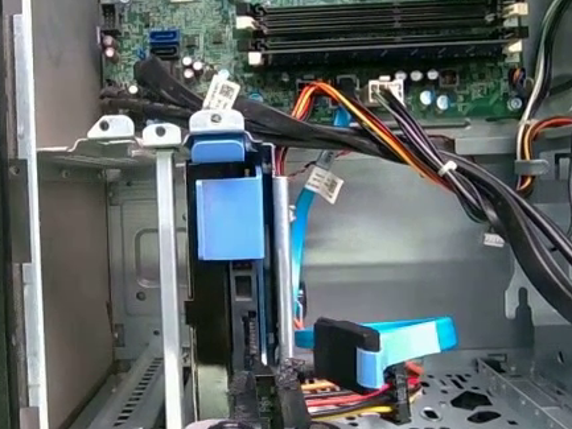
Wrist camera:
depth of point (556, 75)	319 millimetres.
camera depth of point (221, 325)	172 millimetres.
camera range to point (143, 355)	308 millimetres.
